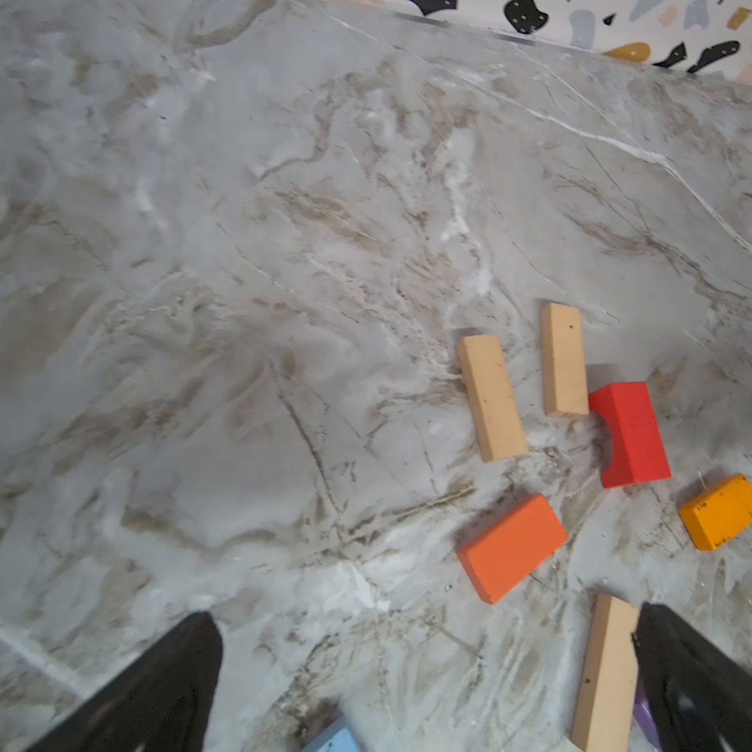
In a Cartesian frame with y pointing up over the image, would subtracting the y of the red block at column 620, row 403 from the y of the orange block at column 527, row 534 give a negative or positive number?
[a] positive [b] negative
b
Suppose the planner flips the frame vertically. Which side, right or left, holds the red block at column 620, row 403?
[a] left [b] right
b
If the image were displayed upside down on a monitor, which of the orange block at column 527, row 534 or the red block at column 620, row 403 would a viewer see further down the screen?
[a] the orange block [b] the red block
b
